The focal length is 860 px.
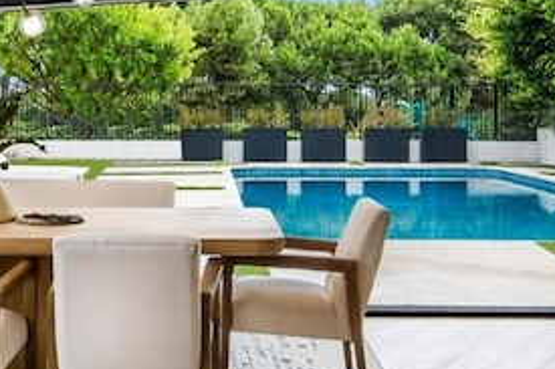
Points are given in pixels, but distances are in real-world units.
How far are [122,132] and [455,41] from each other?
15.5 ft

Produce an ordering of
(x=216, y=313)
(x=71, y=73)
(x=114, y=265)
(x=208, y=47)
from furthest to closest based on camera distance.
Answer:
(x=208, y=47)
(x=71, y=73)
(x=216, y=313)
(x=114, y=265)

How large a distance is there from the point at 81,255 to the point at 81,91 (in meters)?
7.94

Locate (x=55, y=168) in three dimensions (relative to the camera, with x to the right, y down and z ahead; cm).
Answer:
(-249, -17, 942)

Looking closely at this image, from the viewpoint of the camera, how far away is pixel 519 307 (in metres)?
5.41

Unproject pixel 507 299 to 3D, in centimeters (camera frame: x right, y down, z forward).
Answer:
(146, 73, 592)

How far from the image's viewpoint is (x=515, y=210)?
32.2ft

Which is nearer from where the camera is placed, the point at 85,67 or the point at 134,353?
the point at 134,353

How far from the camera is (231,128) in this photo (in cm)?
1143

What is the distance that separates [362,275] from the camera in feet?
11.2

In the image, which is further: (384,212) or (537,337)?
(537,337)

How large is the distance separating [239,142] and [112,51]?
2179 millimetres

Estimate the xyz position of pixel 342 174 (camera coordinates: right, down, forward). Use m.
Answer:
(0.81, -0.14, 11.30)

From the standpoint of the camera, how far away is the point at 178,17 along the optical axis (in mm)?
11465

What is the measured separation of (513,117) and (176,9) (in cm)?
459

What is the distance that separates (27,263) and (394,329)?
2515mm

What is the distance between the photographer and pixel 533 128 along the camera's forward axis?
37.2 feet

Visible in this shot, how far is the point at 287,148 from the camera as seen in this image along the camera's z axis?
11.5 meters

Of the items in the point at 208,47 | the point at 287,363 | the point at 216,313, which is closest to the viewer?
the point at 216,313

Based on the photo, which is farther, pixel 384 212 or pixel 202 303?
pixel 384 212

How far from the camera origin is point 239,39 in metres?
12.1

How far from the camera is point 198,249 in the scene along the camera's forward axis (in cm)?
270

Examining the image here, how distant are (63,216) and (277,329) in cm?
96
